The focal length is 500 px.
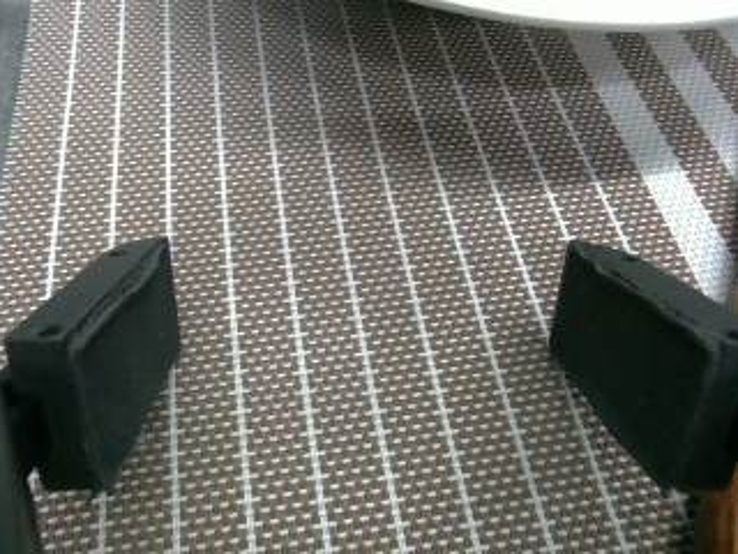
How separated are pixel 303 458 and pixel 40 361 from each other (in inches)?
1.94

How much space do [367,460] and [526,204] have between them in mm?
69

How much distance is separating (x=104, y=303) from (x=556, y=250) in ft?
0.306

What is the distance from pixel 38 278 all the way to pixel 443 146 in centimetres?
9.8

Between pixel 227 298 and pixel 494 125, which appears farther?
pixel 494 125

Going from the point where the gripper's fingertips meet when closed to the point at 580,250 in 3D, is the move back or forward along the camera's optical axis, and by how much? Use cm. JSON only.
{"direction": "back", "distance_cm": 2.6}

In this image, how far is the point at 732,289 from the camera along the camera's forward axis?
11.5cm

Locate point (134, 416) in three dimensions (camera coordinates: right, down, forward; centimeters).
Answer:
(-3.5, 2.1, 7.1)

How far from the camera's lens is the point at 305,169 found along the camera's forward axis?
0.120 m

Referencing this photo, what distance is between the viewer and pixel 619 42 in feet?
0.487

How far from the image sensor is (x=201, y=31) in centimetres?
13.8

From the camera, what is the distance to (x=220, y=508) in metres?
0.086

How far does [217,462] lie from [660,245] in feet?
0.350

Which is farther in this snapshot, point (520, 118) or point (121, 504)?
point (520, 118)

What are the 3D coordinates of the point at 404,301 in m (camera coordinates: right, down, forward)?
(0.007, 0.005, 0.107)

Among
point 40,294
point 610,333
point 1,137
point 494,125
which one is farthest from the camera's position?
point 1,137

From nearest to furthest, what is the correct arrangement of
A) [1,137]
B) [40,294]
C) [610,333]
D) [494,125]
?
[610,333] → [40,294] → [494,125] → [1,137]

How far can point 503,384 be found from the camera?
0.101 meters

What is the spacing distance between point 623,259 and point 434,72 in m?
0.079

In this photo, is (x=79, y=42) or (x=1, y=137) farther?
(x=1, y=137)

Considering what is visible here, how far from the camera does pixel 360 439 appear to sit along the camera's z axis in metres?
0.094

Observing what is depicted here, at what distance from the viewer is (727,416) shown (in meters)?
0.065

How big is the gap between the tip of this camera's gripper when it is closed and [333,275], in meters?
0.011

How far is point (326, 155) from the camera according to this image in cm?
12.2

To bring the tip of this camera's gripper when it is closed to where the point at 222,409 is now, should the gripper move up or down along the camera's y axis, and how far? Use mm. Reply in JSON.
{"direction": "down", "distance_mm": 23}

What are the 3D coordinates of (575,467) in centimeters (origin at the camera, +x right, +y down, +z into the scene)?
(3.8, 3.5, 9.5)

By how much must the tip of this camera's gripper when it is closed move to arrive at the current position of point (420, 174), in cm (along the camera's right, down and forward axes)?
(1.0, -2.7, 1.0)
